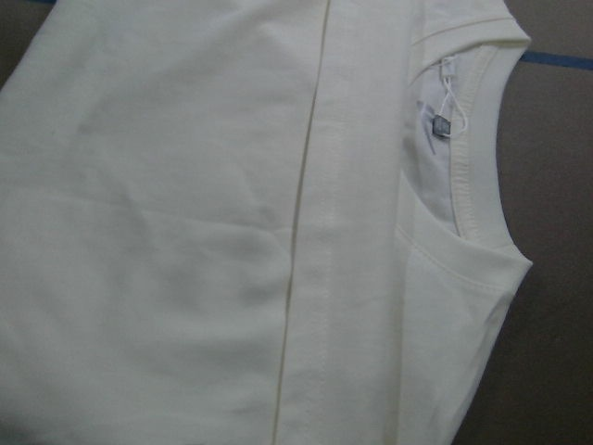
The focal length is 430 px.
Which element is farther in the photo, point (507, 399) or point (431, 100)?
point (431, 100)

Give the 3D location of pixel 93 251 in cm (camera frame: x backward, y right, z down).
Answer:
(-23.1, -11.0, 1.7)

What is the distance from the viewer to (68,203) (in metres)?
0.243

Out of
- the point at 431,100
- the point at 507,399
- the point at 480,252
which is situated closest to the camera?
the point at 507,399

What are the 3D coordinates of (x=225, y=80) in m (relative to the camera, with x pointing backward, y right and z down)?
(-0.282, -0.047, -0.093)

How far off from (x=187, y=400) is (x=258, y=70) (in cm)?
20.4

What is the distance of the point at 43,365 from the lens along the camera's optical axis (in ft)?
0.656

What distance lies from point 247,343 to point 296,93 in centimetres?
16.0

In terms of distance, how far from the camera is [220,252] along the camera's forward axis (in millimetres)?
236

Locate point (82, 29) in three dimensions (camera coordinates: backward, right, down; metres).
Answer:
(-0.304, -0.153, -0.137)

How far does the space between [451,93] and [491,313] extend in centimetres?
14.6

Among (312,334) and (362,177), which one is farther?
(362,177)

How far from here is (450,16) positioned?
0.312 meters

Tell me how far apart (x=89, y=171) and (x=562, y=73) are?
1.025 ft

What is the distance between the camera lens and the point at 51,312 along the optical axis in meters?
0.213

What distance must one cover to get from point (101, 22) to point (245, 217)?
0.626 ft

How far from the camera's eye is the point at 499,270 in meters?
0.230

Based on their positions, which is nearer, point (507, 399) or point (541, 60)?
point (507, 399)

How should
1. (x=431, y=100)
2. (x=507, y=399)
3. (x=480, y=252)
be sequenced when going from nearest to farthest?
(x=507, y=399) < (x=480, y=252) < (x=431, y=100)

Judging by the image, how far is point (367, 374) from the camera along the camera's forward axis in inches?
8.27

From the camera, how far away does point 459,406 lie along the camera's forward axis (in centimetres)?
20.3

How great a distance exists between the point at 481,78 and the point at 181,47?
20.4 cm

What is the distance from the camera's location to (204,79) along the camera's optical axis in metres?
0.282
